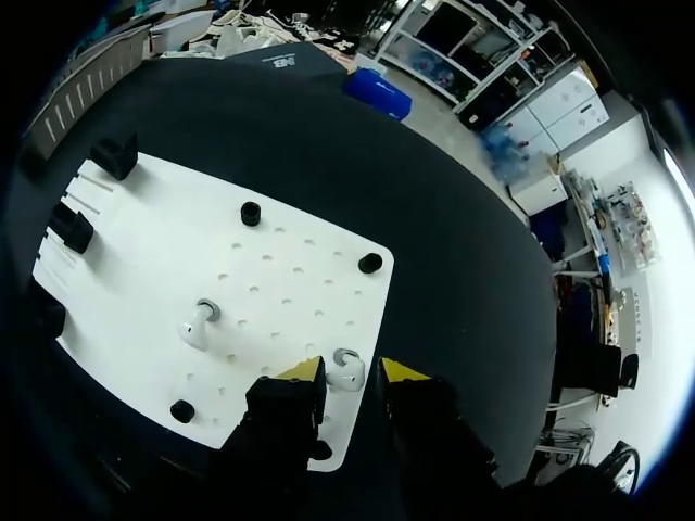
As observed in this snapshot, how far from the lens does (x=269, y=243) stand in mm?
130

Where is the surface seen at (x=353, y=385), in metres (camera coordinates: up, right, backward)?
(-0.052, 0.001, -0.097)

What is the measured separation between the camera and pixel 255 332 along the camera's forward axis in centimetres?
11.4

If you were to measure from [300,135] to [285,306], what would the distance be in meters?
0.146

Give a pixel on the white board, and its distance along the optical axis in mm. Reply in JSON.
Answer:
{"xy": [294, 250], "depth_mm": 135}

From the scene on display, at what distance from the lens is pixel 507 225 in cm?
27.2

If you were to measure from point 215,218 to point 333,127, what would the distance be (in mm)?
143

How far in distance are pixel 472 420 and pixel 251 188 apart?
275 millimetres

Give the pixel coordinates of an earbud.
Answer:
[346,372]

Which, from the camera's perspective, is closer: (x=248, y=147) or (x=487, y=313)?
(x=248, y=147)

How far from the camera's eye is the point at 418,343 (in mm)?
160

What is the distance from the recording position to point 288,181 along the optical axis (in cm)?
15.4

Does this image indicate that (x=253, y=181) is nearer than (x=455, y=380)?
Yes

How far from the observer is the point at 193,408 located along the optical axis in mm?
86

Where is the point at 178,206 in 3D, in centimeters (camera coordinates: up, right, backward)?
(4.2, -11.0, -11.1)

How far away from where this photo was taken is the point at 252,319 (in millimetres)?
115

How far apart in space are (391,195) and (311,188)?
0.231 feet

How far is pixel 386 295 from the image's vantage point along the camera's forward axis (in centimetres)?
15.2

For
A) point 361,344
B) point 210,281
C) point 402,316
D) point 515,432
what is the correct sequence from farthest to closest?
point 515,432 → point 402,316 → point 361,344 → point 210,281
